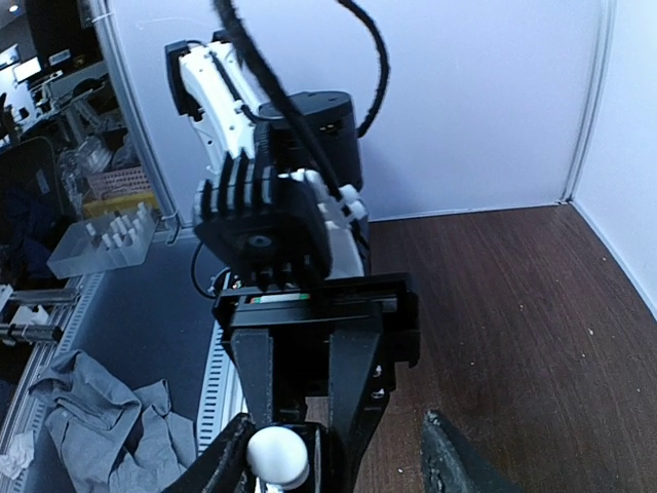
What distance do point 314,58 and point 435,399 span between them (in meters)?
0.597

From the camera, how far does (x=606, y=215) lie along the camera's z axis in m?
0.642

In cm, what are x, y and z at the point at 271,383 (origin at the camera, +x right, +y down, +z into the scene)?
(-2.5, 5.5, 13.0)

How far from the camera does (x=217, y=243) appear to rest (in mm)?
102

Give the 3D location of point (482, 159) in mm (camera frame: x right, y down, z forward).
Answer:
(337, -191, 722)

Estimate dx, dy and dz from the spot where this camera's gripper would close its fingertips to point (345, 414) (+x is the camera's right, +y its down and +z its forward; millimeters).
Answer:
(3, 8, 27)

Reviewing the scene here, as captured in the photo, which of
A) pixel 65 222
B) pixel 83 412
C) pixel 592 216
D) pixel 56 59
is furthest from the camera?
pixel 65 222

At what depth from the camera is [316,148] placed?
0.361ft

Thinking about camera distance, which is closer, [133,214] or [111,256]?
[111,256]

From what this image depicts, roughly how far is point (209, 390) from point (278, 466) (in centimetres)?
47.0

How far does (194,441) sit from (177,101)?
458 mm

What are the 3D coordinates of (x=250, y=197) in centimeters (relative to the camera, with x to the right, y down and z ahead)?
(-2.1, -1.2, 8.8)

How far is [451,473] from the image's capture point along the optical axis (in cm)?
6.7

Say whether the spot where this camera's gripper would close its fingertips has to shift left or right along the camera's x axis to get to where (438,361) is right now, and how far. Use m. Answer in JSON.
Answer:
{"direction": "right", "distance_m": 0.157}

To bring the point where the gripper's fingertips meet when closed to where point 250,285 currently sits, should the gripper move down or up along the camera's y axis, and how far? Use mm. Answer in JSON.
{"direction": "up", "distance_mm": 39}

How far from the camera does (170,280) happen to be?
66.8 cm

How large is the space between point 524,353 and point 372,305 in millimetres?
455

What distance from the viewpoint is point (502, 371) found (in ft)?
1.504

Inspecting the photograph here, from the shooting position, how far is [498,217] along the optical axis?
0.722 m

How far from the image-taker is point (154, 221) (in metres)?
0.800

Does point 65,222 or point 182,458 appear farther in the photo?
point 65,222

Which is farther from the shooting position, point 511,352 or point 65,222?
point 65,222

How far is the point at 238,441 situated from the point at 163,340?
1.855ft

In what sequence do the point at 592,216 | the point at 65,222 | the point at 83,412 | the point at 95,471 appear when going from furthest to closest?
the point at 65,222 > the point at 592,216 > the point at 83,412 > the point at 95,471

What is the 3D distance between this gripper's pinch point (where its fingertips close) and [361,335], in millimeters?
49

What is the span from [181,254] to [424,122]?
1.943 ft

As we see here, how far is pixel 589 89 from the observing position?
1.946 feet
